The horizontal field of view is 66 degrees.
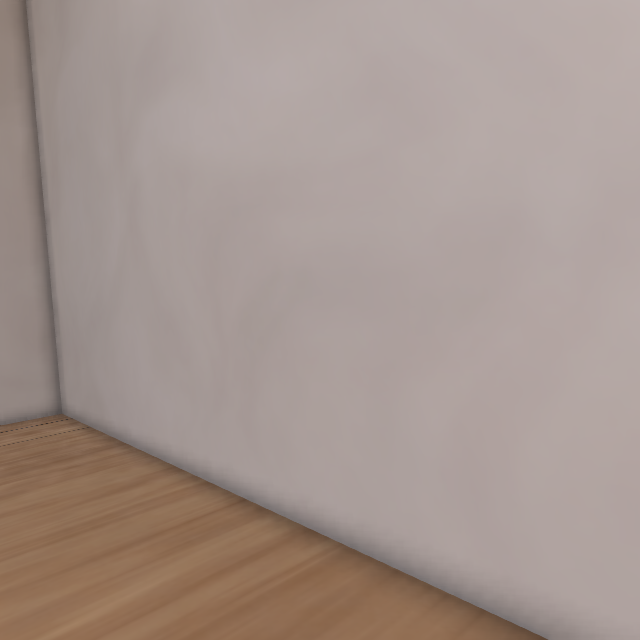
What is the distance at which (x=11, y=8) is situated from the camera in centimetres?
125.1

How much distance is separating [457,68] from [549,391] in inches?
10.46

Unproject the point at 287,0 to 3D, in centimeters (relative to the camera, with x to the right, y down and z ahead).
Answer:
(-3.6, -35.2, 54.1)

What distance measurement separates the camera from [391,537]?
19.32 inches

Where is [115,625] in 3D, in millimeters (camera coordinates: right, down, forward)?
(-178, 266, 428)

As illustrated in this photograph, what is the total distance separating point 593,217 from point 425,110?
17.1 cm

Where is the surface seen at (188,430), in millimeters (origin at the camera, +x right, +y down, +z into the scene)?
(-213, 179, 794)

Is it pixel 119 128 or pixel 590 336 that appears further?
pixel 119 128

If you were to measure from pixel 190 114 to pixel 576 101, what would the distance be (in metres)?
0.543

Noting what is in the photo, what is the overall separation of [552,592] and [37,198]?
1398mm

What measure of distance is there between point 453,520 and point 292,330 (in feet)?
0.873

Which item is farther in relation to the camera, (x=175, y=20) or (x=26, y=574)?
(x=175, y=20)

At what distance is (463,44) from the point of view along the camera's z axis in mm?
393

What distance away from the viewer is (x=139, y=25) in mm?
809

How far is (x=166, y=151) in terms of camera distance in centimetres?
77.4

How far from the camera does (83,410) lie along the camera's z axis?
1.189 metres

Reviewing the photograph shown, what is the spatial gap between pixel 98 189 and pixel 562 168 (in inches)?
36.14

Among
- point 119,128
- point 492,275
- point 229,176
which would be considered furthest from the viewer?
point 119,128

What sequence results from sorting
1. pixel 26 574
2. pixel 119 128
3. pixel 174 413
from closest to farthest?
pixel 26 574
pixel 174 413
pixel 119 128

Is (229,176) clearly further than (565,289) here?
Yes

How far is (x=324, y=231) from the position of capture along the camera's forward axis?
527mm

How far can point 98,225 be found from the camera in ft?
3.338

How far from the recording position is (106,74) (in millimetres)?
925
